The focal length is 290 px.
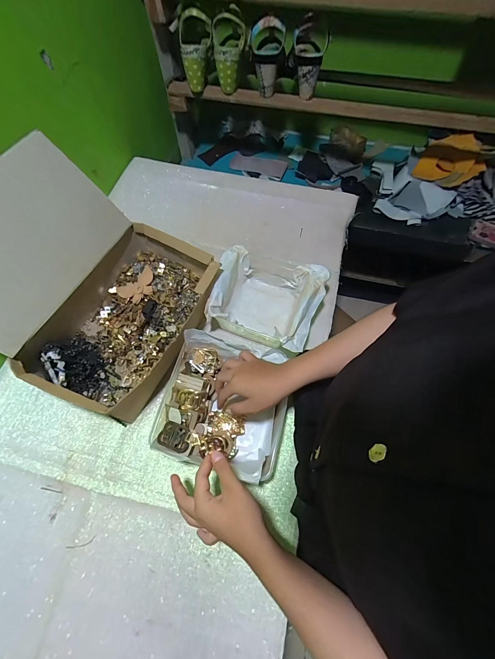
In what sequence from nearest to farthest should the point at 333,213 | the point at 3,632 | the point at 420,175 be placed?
the point at 3,632 → the point at 333,213 → the point at 420,175

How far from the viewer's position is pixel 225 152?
989 millimetres

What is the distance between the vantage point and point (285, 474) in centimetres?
47.9

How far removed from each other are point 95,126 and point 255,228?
16.79 inches

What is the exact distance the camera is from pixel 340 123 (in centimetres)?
95.7

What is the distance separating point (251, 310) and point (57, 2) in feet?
2.041

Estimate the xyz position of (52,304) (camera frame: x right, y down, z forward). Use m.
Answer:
(-0.327, -0.042, 0.488)

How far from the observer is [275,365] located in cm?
43.8

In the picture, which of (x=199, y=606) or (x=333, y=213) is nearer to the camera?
(x=199, y=606)

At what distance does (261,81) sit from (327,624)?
37.32 inches

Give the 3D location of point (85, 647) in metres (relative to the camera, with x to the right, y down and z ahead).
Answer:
(-0.218, 0.429, 0.391)

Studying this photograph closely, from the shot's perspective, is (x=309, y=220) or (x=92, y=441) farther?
(x=309, y=220)

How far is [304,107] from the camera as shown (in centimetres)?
72.0

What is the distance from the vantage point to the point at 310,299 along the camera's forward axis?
1.740 feet

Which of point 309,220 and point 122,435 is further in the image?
point 309,220

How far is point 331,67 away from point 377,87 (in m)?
0.132

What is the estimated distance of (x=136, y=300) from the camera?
1.889ft

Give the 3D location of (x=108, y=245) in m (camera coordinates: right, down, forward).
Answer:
(-0.256, -0.155, 0.534)

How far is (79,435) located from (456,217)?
1.092 metres

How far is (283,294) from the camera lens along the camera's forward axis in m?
0.624

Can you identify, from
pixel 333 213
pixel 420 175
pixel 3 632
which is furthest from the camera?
pixel 420 175

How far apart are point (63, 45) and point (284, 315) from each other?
646 mm

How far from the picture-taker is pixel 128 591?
418 millimetres
